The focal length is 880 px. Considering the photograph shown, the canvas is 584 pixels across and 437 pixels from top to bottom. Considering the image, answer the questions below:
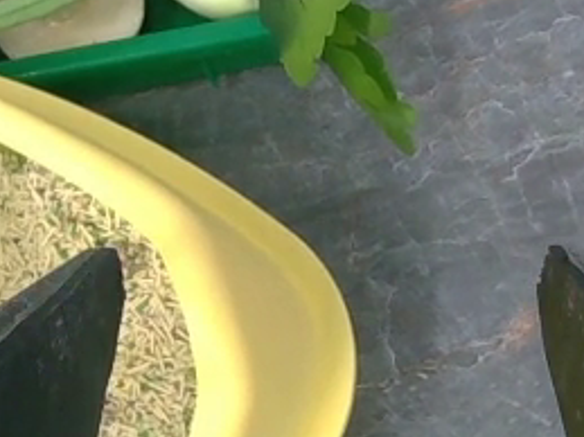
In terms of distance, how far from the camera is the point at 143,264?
0.419 metres

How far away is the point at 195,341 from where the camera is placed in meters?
0.270

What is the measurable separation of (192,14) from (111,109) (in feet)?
0.218

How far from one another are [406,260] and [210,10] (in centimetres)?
15.0

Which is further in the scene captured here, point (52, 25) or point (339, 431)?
point (52, 25)

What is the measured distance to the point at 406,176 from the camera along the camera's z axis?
1.420ft

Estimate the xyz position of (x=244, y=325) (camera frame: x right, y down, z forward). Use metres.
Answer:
(-0.014, 0.033, 0.279)

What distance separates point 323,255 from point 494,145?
10.1cm

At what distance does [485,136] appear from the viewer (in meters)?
0.433

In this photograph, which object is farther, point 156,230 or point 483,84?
point 483,84

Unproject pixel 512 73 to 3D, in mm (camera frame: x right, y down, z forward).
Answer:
(112, -74, 439)

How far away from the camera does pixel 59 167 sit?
299 mm

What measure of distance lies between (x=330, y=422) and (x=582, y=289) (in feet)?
0.680

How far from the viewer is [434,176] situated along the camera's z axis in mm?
431

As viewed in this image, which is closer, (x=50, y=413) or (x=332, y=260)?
(x=50, y=413)

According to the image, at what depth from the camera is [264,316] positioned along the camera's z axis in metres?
0.294

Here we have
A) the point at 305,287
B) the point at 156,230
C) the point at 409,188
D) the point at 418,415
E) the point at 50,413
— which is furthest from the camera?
the point at 409,188

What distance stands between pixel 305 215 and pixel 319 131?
44mm

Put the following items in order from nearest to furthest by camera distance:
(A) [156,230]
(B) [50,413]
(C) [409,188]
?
(B) [50,413] < (A) [156,230] < (C) [409,188]

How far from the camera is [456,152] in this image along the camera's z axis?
1.420ft

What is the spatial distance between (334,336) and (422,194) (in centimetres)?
12.1

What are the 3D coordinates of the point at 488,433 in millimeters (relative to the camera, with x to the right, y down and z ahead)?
(88, 96, 396)

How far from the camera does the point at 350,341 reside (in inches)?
13.21
